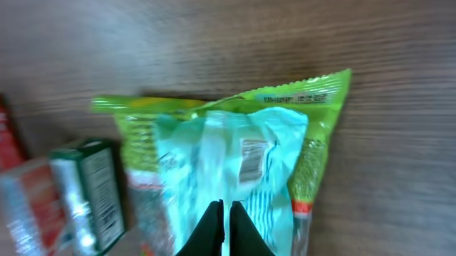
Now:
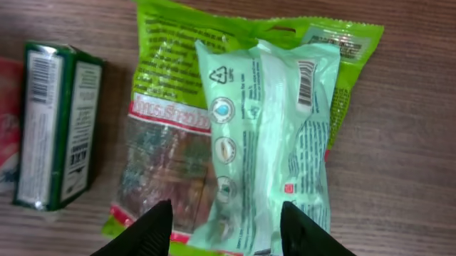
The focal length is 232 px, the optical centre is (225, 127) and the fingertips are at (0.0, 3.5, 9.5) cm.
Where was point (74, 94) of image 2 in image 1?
[88, 181]
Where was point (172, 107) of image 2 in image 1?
[156, 177]
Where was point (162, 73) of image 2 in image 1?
[143, 153]
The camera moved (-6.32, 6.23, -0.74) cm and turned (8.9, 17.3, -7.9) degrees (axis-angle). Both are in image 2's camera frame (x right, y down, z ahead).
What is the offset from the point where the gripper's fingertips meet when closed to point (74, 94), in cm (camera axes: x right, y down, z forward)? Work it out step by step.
Same point in image 1: (88, 181)
Lens distortion: small
Corrected for the turn = (88, 181) rotated by (-8.9, -17.3, 7.9) degrees = (-56, 211)
Parallax in x = -56 − 74 = -130 px
Pixels from centre = -56 − 225 = -281 px
Depth = (focal length × move right − pixels from centre × move ahead) / parallax = (232 × (-6.32) − (-281) × (-0.74)) / (-130) = (-1466.24 − 207.94) / (-130) = -1674.18 / (-130) = 12.9 cm
Right of the camera = (x − centre x) × depth / focal length = (74 − 225) × 12.9 / 232 = -8.4 cm
Down from the camera = (y − centre y) × depth / focal length = (94 − 127) × 12.9 / 232 = -1.8 cm
From the fingertips = (right, down, depth) − fingertips = (-8.4, -1.8, 12.9) − (0.0, 3.5, 9.5) = (-8.4, -5.3, 3.4) cm
Between the fingers? no
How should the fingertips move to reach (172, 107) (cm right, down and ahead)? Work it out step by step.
Same point in image 1: (156, 177)
Lens distortion: small
Corrected for the turn = (156, 177) rotated by (-8.9, -17.3, 7.9) degrees = (52, 210)
Parallax in x = 52 − 172 = -120 px
Pixels from centre = 52 − 225 = -173 px
Depth = (focal length × move right − pixels from centre × move ahead) / parallax = (232 × (-6.32) − (-173) × (-0.74)) / (-120) = (-1466.24 − 128.02) / (-120) = -1594.26 / (-120) = 13.3 cm
Right of the camera = (x − centre x) × depth / focal length = (172 − 225) × 13.3 / 232 = -3.0 cm
Down from the camera = (y − centre y) × depth / focal length = (107 − 127) × 13.3 / 232 = -1.1 cm
From the fingertips = (right, down, depth) − fingertips = (-3.0, -1.1, 13.3) − (0.0, 3.5, 9.5) = (-3.0, -4.6, 3.8) cm
Between the fingers? no
